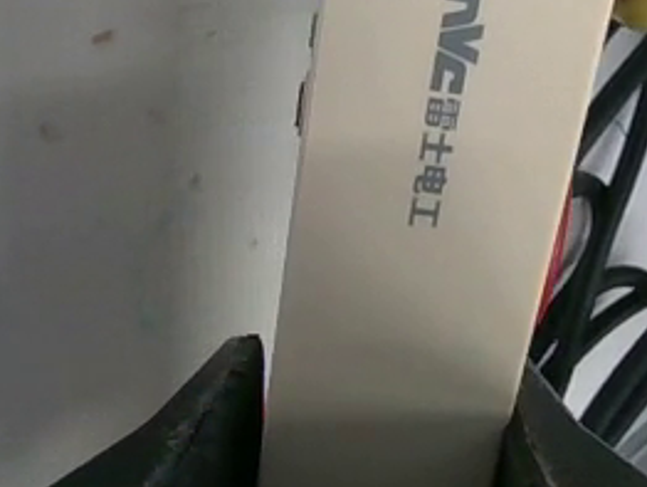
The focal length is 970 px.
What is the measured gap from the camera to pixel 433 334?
0.345 feet

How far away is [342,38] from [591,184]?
0.609ft

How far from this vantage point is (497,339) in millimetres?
106

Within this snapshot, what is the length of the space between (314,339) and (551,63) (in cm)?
3.8

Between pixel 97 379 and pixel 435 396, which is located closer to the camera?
pixel 435 396

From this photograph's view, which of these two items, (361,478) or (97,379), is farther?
(97,379)

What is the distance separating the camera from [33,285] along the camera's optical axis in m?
0.150

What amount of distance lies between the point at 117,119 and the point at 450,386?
7.1cm

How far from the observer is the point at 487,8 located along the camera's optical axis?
9.1 cm

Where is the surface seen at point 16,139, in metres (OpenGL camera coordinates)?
(-0.043, 0.015, -0.139)

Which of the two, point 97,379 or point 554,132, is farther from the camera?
point 97,379

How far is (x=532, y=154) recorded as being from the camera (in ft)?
0.318

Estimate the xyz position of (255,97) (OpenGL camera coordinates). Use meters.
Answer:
(-0.011, 0.025, -0.168)

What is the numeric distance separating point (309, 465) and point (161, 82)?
69mm

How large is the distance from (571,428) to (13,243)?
85 millimetres

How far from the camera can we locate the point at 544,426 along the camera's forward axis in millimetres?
107

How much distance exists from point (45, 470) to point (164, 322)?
1.19 inches

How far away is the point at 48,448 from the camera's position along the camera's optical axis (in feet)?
0.538

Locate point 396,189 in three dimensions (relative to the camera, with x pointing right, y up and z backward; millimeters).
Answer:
(8, 6, -98)

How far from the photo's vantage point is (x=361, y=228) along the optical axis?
0.327 feet

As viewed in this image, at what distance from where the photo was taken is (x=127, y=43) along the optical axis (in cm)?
14.6
